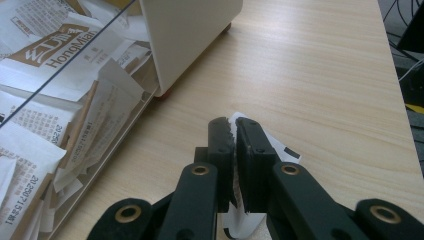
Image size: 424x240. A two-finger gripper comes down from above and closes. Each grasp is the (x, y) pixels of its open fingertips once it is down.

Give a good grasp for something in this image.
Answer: [[85, 72], [129, 96]]

